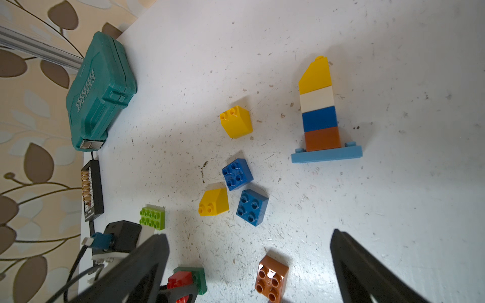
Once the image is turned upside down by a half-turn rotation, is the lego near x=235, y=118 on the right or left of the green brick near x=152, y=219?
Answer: left
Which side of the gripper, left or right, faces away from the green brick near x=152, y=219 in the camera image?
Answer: right
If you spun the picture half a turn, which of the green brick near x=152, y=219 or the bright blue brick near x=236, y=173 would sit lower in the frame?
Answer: the bright blue brick
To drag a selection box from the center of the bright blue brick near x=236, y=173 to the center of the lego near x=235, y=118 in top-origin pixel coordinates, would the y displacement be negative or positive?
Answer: negative
